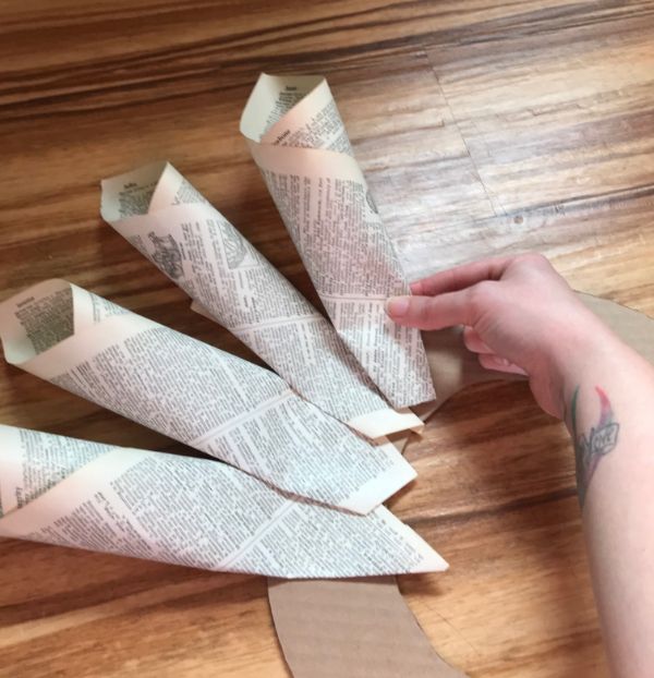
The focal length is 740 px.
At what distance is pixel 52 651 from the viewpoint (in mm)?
627

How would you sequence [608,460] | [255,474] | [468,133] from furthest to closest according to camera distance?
[468,133], [255,474], [608,460]

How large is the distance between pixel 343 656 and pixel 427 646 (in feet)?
0.24

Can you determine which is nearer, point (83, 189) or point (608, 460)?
point (608, 460)

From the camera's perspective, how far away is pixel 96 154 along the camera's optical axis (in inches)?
29.5

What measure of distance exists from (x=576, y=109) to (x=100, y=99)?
19.9 inches

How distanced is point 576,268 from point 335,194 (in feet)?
0.87

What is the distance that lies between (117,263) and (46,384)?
134mm

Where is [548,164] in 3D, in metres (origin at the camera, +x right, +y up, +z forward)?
(0.23, 0.18, 0.78)

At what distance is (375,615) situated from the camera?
635mm

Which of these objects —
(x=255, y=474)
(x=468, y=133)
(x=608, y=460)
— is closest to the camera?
(x=608, y=460)

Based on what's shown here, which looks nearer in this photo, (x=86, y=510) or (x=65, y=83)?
(x=86, y=510)

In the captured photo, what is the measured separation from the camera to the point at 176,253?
0.67 meters

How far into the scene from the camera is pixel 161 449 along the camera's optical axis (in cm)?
68

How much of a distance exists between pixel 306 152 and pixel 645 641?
1.50ft

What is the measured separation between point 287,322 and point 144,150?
24 cm

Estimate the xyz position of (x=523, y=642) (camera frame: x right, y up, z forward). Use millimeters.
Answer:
(171, -263, 637)

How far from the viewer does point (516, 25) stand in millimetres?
818

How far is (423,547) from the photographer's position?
2.11ft

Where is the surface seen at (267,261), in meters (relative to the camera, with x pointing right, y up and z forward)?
(-0.06, 0.08, 0.71)

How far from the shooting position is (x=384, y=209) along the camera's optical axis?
2.47ft

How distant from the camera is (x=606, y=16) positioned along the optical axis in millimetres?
831

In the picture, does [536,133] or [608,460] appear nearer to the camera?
[608,460]
